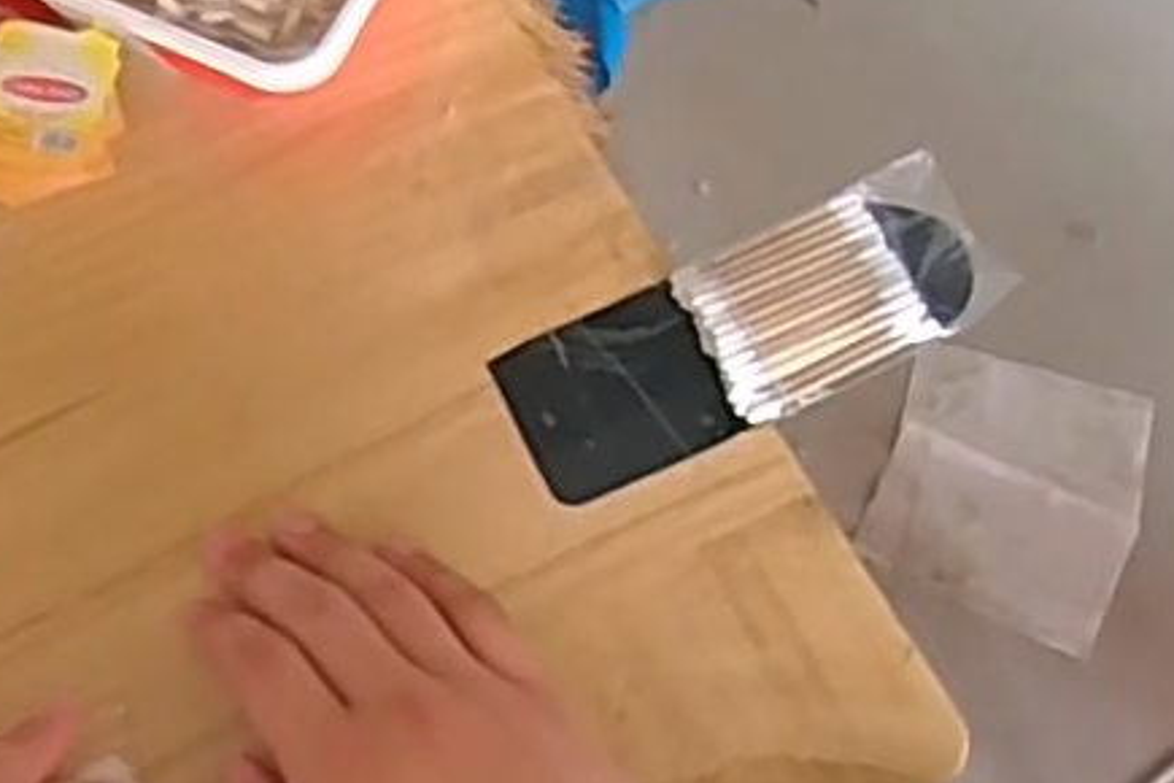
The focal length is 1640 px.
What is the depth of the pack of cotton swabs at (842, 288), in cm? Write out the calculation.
Endpoints: (704, 353), (964, 222)
Actual span ≈ 9.8 cm
Span in pixels = √((964 − 704)² + (353 − 222)²) = 291 px
Depth = focal length × actual span ÷ span in pixels = 1640 × 9.8 ÷ 291 = 55.2 cm
